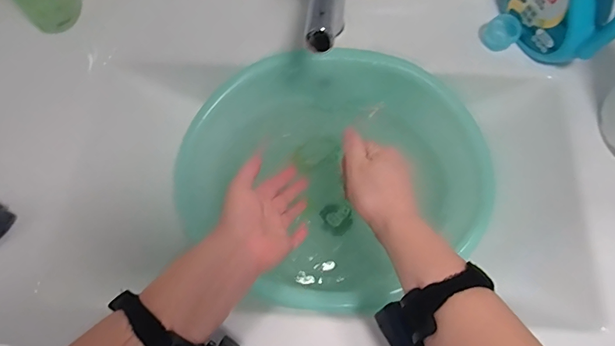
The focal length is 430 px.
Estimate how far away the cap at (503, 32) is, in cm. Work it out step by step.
Opposite edges: (483, 44), (519, 20)
True span ≈ 5.7 cm
Apparent span = √((519 − 483)² + (44 − 20)²) = 43 px
Distance = focal length × true span ÷ apparent span = 430 × 5.7 ÷ 43 = 57.0 cm
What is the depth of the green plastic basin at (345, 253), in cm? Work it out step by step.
Opposite edges: (174, 179), (495, 179)
True span ≈ 43.3 cm
Apparent span = 495 − 174 = 321 px
Distance = focal length × true span ÷ apparent span = 430 × 43.3 ÷ 321 = 58.0 cm
